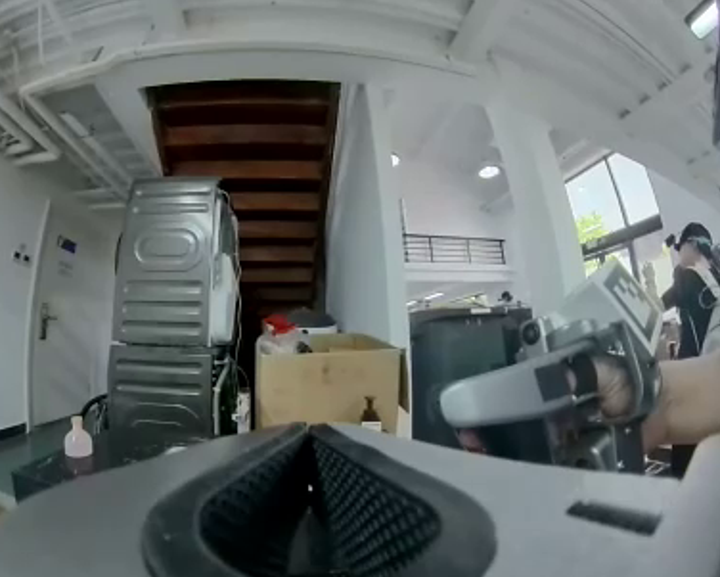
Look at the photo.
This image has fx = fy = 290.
Comparing point (372, 158) with the bottle at (79, 443), the object at greater depth is point (372, 158).
Judging by eye, point (60, 290) is 1.87 m from the camera.
Point (437, 123) lies at roughly 4.17 m from the camera.
Along the optical axis, point (104, 365) is offset behind point (249, 204) by 0.39 m.
Point (372, 158) lies at a distance from the bottle at (79, 443) of about 1.70 m.
